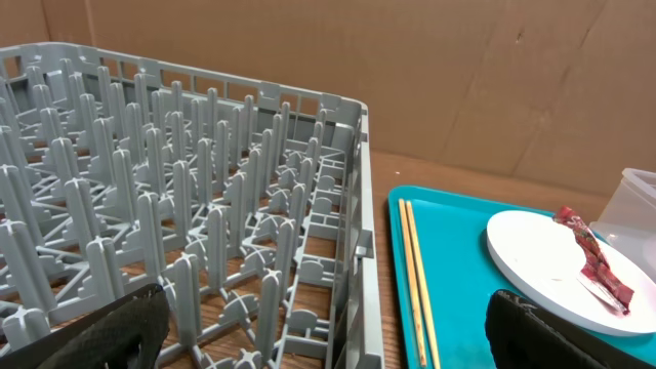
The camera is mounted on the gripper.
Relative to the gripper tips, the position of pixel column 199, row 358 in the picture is lower.
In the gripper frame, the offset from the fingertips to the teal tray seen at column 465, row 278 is 0.148 m right, 0.176 m down and 0.207 m forward.
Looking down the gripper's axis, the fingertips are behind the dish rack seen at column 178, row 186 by 0.188 m.
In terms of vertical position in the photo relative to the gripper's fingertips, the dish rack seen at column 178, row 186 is further up.
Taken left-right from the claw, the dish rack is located 0.130 m left.
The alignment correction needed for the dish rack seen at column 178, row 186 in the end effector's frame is 0.130 m left and 0.056 m down.
